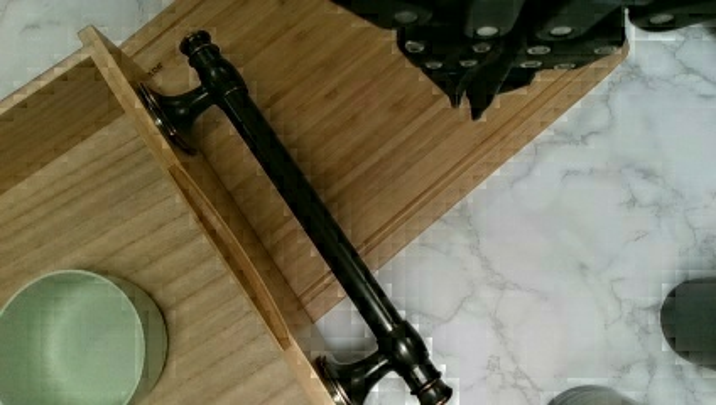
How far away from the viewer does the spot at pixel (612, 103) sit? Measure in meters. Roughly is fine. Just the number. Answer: 0.46
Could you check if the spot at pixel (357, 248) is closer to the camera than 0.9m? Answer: yes
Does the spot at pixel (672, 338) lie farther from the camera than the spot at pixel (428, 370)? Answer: yes
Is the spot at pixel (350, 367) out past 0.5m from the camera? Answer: no
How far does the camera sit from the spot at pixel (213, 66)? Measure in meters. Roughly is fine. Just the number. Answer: 0.37
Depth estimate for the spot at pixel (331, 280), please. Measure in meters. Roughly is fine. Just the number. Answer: 0.42
